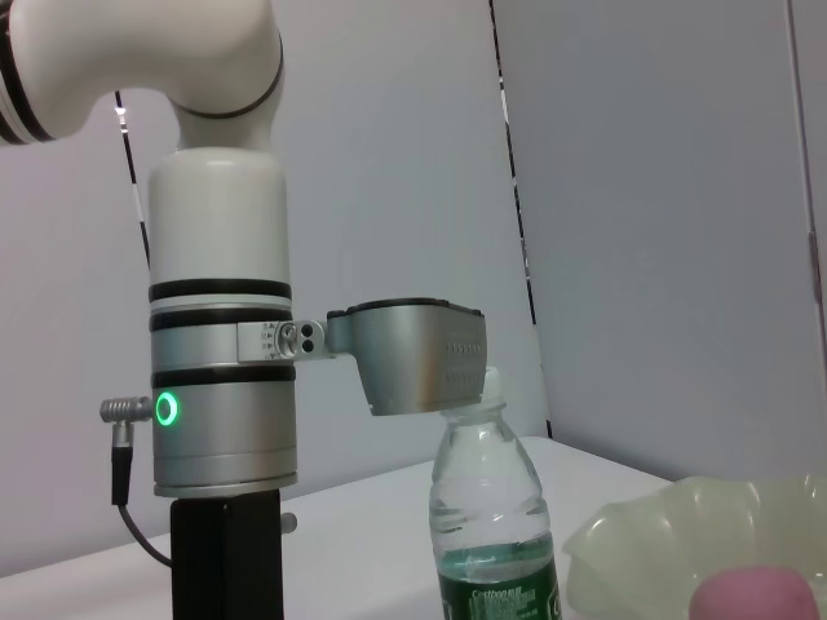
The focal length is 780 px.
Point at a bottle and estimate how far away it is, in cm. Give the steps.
Pixel: (489, 510)
Edge pixels: (430, 505), (541, 491)
Apparent span = √((541 − 430)² + (505 − 491)²) = 112 px
Actual span ≈ 5.5 cm
Depth = focal length × actual span ÷ apparent span = 780 × 5.5 ÷ 112 = 38.3 cm
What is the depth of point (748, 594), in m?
0.392
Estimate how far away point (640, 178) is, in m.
0.683
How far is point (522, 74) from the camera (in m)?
0.833
